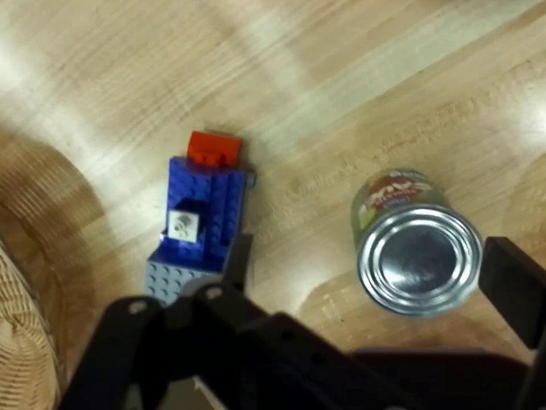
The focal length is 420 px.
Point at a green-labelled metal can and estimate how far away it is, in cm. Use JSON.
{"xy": [417, 240], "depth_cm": 21.5}
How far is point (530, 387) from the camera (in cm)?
7.4
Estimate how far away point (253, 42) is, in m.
0.262
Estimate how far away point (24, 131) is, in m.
0.298
